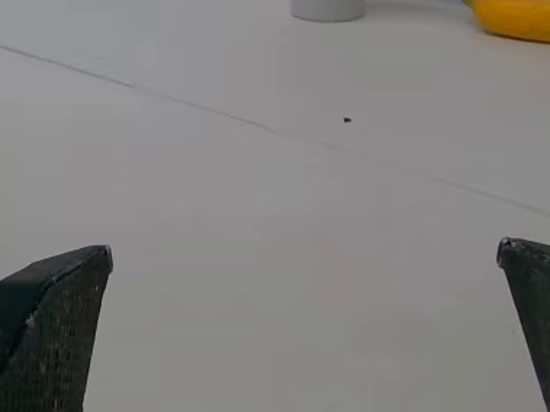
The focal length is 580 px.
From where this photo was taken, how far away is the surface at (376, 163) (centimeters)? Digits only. 33
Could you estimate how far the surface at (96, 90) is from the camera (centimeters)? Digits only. 43
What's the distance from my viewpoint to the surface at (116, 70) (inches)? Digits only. 19
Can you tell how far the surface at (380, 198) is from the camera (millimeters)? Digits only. 301
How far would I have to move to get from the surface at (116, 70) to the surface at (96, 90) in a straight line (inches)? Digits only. 2
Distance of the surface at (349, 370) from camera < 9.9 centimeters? no
